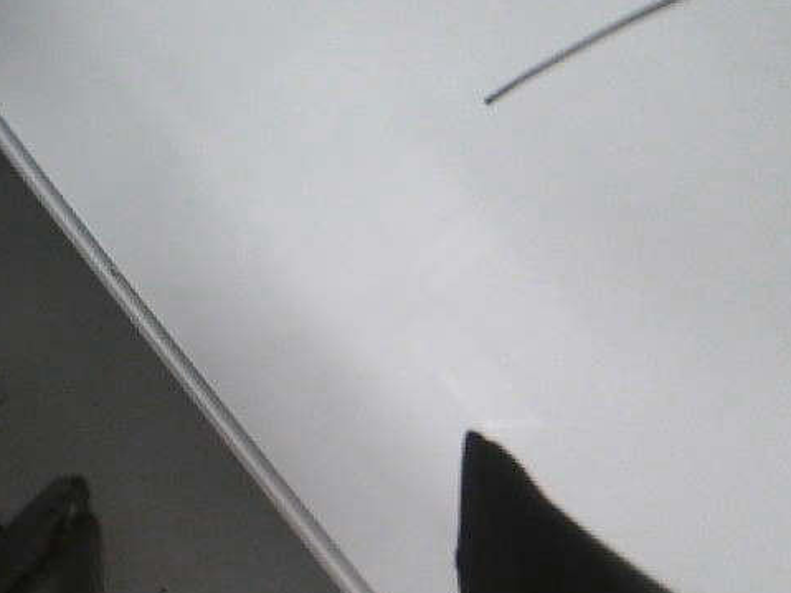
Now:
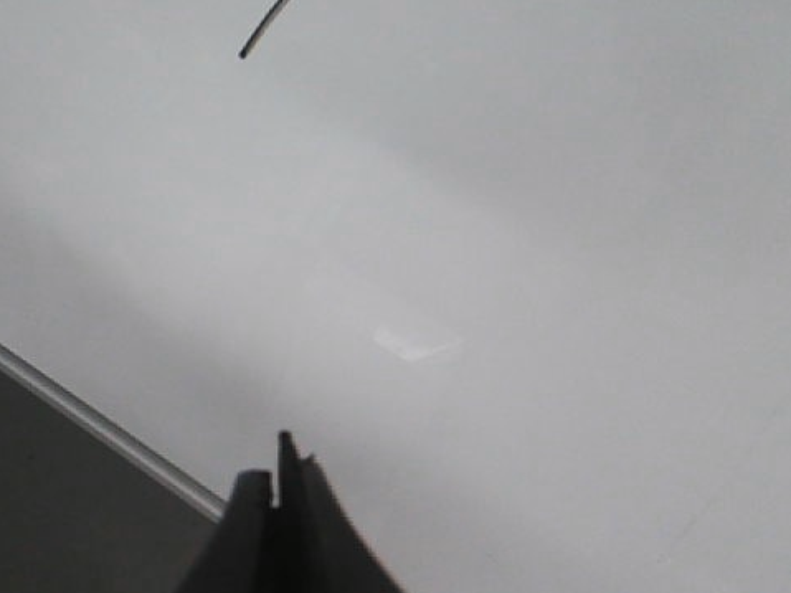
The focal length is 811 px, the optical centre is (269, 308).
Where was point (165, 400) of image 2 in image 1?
[282, 398]
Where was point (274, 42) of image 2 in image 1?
[522, 93]
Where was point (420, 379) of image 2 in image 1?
[556, 458]
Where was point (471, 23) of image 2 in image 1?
[739, 132]
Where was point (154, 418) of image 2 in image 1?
[264, 411]
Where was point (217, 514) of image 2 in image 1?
[295, 521]
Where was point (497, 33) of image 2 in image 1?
[764, 149]
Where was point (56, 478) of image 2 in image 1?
[112, 431]
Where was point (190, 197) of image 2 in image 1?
[379, 215]
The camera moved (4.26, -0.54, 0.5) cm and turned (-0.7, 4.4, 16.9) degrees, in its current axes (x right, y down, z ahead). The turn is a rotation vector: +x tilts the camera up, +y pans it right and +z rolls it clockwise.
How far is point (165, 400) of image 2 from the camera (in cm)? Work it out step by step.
Match in image 1: (282, 398)
Lens distortion: small
Corrected for the turn = (282, 398) rotated by (0.7, -4.4, -16.9) degrees = (245, 390)
Disparity in x = 245 - 165 = 80 px
Pixels from centre = 245 - 269 = -24 px
Depth = (focal length * move right - pixels from centre * move ahead) / disparity = (811 * 4.26 - (-24) * 0.5) / 80 = (3454.86 - (-12)) / 80 = 3466.86 / 80 = 43.3 cm
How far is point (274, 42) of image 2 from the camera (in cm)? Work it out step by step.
Match in image 1: (522, 93)
Lens distortion: small
Corrected for the turn = (522, 93) rotated by (0.7, -4.4, -16.9) degrees = (384, 32)
Disparity in x = 384 - 274 = 110 px
Pixels from centre = 384 - 269 = 115 px
Depth = (focal length * move right - pixels from centre * move ahead) / disparity = (811 * 4.26 - 115 * 0.5) / 110 = (3454.86 - 57.5) / 110 = 3397.36 / 110 = 30.9 cm
